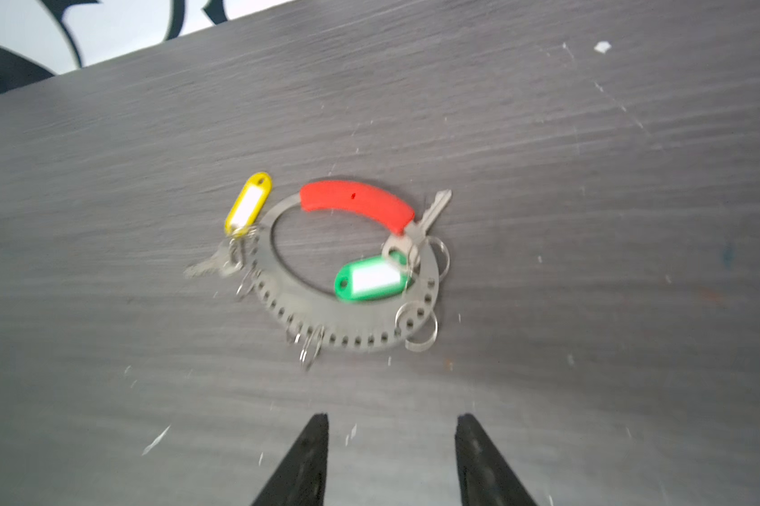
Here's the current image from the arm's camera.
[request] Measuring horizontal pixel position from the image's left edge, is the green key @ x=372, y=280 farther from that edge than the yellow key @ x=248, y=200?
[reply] Yes
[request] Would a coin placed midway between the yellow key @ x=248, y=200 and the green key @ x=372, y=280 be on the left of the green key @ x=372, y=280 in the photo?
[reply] Yes
